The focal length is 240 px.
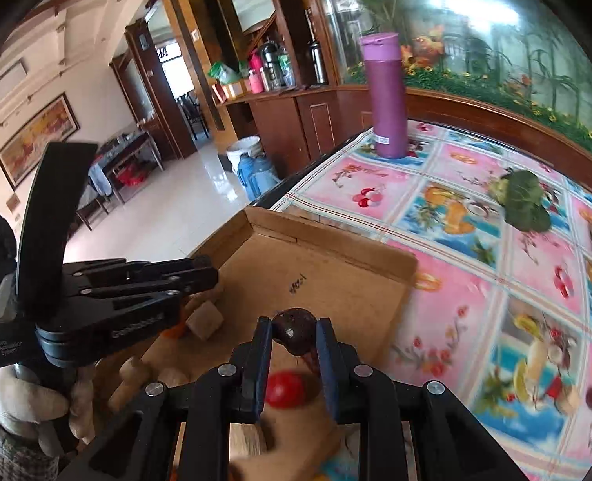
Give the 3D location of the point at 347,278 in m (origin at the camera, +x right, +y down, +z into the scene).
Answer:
(0.049, 0.036, 0.225)

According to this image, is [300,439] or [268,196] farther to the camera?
[268,196]

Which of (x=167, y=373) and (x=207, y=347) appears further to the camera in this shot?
(x=207, y=347)

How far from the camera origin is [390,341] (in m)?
0.16

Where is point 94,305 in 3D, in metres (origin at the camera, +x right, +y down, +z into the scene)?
(-0.094, 0.028, 0.080)

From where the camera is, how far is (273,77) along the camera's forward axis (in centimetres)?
142.4

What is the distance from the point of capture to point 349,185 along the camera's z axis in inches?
13.65

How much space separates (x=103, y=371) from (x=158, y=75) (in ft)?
12.60

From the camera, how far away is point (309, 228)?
0.793ft

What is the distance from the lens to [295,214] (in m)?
0.32

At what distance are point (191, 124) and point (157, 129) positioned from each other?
77.2cm

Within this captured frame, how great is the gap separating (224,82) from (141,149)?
266.0 cm

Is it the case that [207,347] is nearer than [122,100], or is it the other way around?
[207,347]

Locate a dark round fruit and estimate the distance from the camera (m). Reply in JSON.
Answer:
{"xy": [295, 330], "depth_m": 0.121}

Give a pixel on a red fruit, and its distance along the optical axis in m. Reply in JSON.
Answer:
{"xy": [284, 389], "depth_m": 0.137}

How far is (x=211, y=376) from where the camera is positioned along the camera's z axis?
2.62 inches

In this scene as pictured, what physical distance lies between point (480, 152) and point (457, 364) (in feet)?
1.33

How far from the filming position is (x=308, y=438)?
12.8 cm

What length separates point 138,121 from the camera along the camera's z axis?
3.50 m
